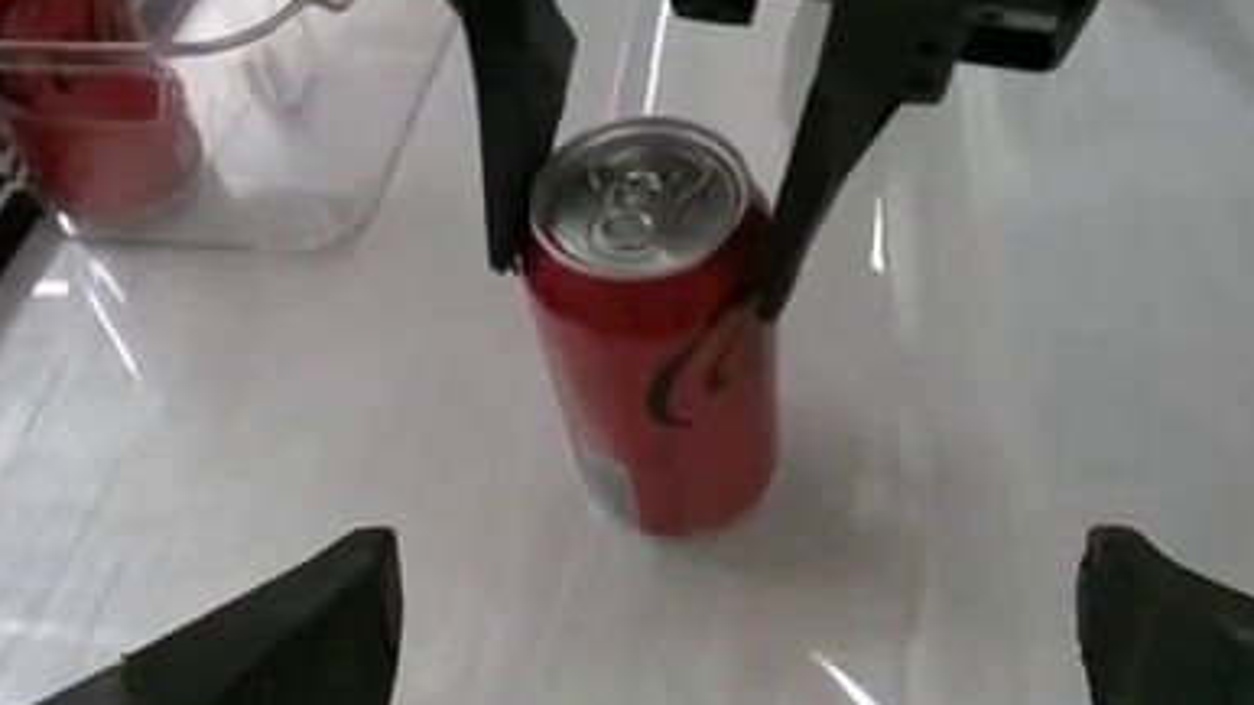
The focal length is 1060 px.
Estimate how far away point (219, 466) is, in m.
0.38
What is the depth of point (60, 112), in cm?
39.1
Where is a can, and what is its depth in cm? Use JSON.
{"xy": [651, 212], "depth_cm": 25.8}
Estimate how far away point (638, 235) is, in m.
0.25
